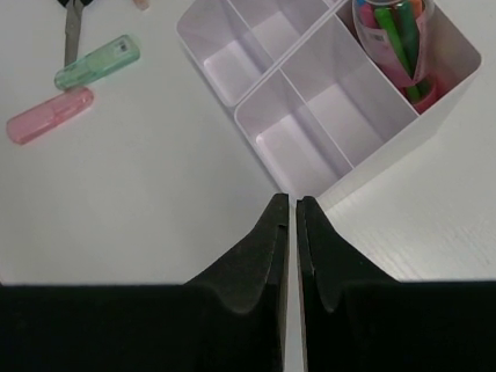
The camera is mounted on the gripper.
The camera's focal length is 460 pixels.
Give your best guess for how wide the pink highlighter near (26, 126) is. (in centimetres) 2.7 cm
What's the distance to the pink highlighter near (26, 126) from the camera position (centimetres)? 43.0 cm
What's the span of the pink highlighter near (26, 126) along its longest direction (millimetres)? 89 mm
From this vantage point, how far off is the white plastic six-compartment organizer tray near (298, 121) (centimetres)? 41.1 cm
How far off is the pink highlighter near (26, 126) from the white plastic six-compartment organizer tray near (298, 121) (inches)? 10.2 in
